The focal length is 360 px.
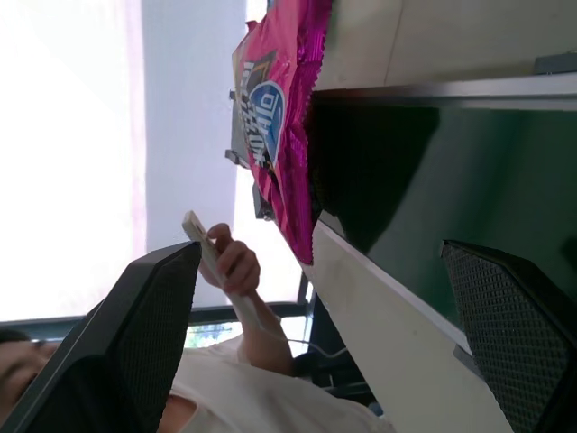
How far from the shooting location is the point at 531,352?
66 millimetres

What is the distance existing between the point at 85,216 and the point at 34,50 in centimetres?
40.1

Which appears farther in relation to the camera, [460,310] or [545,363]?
[460,310]

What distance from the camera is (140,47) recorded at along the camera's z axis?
79.5 cm

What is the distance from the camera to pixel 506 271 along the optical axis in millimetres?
75

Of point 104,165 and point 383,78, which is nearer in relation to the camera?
point 383,78

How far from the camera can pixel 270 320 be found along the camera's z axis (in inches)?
25.65

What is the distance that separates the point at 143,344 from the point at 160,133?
901 mm

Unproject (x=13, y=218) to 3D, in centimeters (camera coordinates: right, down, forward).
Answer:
(-70.4, 0.2, 89.3)

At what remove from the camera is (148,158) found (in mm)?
906

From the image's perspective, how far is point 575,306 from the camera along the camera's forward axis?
7.0 cm

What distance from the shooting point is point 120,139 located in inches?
34.31

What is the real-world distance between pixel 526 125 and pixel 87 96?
0.921 metres

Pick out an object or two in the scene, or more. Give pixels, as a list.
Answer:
- bag (275, 117)

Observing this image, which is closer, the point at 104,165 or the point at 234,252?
the point at 234,252

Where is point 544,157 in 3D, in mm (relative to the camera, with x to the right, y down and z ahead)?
(83, -20, 113)

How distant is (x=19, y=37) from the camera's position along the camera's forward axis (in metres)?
0.739

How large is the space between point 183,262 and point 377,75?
29.3 centimetres
